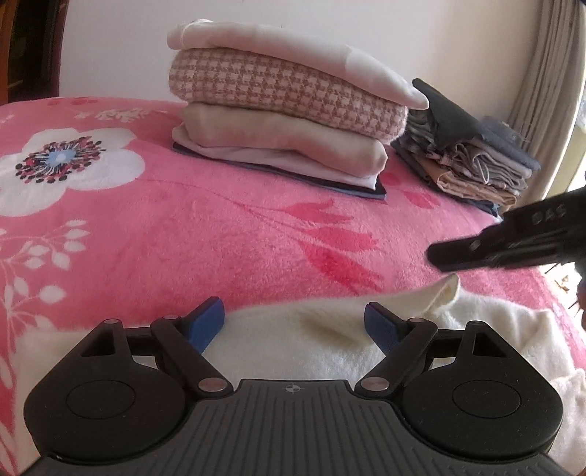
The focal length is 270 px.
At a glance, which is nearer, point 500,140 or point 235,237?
point 235,237

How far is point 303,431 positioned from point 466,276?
0.944ft

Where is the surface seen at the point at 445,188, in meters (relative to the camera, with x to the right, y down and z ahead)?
(0.265, -0.092, 0.420)

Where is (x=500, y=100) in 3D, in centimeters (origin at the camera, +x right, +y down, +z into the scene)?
(117.6, -79.9, 106.5)

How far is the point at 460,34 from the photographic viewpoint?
0.878 meters

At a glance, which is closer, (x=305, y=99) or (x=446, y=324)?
(x=446, y=324)

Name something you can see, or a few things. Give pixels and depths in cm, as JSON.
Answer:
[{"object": "cream garment", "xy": [311, 348], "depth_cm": 14.1}, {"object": "pink floral blanket", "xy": [183, 227], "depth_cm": 20.6}]

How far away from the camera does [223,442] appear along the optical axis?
4.2 cm

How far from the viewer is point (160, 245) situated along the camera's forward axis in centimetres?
18.4

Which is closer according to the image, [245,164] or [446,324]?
[446,324]

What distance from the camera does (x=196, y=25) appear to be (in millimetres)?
214

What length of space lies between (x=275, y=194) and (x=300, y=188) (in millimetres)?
40

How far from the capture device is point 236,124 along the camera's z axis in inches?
11.13

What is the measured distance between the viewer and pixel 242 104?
27.4 centimetres

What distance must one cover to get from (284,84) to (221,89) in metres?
0.068

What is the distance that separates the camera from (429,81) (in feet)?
3.526

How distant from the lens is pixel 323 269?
8.51 inches

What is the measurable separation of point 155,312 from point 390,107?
0.297 m
